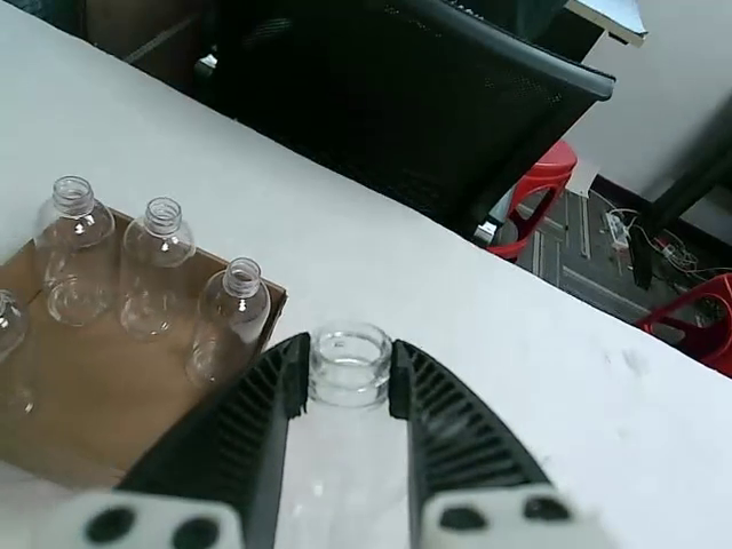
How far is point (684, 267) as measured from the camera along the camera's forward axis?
220.4 cm

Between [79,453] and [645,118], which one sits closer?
[79,453]

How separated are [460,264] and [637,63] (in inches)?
75.78

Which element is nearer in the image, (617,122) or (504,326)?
(504,326)

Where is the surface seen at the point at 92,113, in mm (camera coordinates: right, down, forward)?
(-280, -158, 508)

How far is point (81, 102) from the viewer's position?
1.684ft

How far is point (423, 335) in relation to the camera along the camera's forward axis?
47.0 cm

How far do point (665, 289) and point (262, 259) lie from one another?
200.1cm

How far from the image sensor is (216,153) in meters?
0.532

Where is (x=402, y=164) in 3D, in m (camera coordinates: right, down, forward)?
(0.038, -0.168, 0.779)

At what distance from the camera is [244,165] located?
53.5cm

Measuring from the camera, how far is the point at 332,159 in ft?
2.655

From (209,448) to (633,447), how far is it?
480 mm

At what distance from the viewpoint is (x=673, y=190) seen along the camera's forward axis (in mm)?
2229

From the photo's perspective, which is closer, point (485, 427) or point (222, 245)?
point (485, 427)

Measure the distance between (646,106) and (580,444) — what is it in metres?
2.058

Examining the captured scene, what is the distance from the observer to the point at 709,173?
210.9 cm

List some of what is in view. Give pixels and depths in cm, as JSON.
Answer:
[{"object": "dark chair", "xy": [458, 103], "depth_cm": 67.4}]
